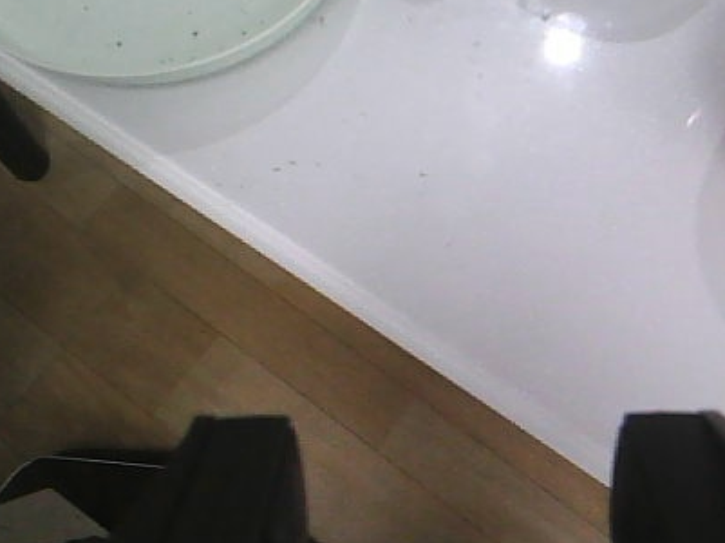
In the actual world, the spot at (570, 89) is how far from the spot at (599, 205) (cm)? Answer: Looks like 5.1 centimeters.
I'd like to know which is nearer the camera: the spot at (293, 359) or the spot at (357, 84). Answer: The closer one is the spot at (357, 84).
how far between the spot at (357, 84) and the spot at (503, 20)
(Unit: cm) Answer: That's roughly 6.7 centimeters.
Give me the range from the camera to the spot at (132, 386). (Unit: cm) Answer: It's 115.2 centimeters away.
Looking at this photo, what's the depth of the spot at (228, 78) (cm)? Answer: Its depth is about 36.7 centimeters.
Report the depth value at the spot at (503, 20). (Unit: cm) Answer: The spot at (503, 20) sits about 36.4 centimeters away.
distance camera the spot at (599, 205)
(Unit: cm) Answer: That's 33.4 centimeters.
